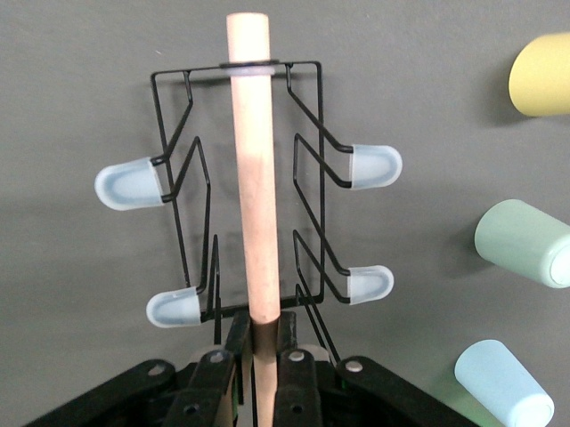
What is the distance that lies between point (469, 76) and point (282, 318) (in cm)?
31.1

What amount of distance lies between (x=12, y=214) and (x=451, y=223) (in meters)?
0.432

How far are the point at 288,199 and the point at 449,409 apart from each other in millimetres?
263

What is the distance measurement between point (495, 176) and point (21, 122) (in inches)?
17.91

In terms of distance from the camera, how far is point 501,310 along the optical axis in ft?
1.413

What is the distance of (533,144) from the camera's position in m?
0.365

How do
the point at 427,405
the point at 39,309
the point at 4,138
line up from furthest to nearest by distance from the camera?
the point at 39,309 → the point at 4,138 → the point at 427,405

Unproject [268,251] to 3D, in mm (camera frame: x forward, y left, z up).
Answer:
(138, 8, -14)

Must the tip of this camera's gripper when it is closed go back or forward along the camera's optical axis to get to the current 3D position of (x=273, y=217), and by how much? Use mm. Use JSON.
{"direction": "back", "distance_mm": 29}

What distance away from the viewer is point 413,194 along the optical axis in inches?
14.21

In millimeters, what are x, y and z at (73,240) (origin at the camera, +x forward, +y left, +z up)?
(320, 200, -22)

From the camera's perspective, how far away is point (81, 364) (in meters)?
0.360

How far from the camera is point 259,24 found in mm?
111

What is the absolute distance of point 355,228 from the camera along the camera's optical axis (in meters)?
0.363

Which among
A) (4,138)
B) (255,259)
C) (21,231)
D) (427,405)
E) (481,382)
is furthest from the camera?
(481,382)

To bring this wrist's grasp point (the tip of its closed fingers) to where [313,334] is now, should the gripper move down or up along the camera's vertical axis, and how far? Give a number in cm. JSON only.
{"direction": "down", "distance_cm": 7.2}

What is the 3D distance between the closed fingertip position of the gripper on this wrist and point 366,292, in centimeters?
6.2

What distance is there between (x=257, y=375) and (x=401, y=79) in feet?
0.946

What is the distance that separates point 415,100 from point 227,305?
0.279m

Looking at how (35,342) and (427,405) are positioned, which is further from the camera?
(35,342)

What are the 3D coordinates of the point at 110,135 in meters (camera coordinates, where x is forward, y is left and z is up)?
(0.298, 0.154, 0.071)

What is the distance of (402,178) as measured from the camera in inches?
13.91

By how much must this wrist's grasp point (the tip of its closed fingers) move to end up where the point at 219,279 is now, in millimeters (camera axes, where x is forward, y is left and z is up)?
(190, 60, -2)

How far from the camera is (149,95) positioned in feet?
0.961

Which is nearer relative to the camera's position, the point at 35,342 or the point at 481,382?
the point at 35,342

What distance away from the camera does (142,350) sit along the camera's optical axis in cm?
36.7

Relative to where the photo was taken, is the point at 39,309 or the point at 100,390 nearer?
the point at 100,390
